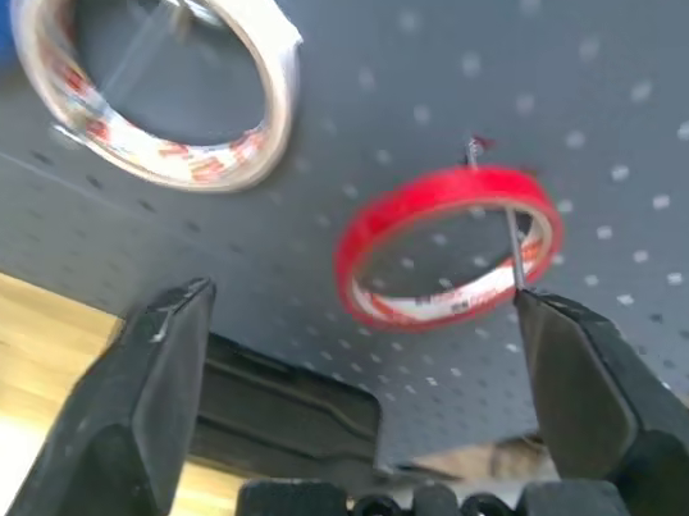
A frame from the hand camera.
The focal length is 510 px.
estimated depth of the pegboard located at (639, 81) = 0.175 metres
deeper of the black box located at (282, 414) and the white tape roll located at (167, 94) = the black box
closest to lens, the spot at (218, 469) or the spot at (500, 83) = the spot at (500, 83)
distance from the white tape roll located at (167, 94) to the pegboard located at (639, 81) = 0.168 metres
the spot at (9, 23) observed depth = 0.165 metres
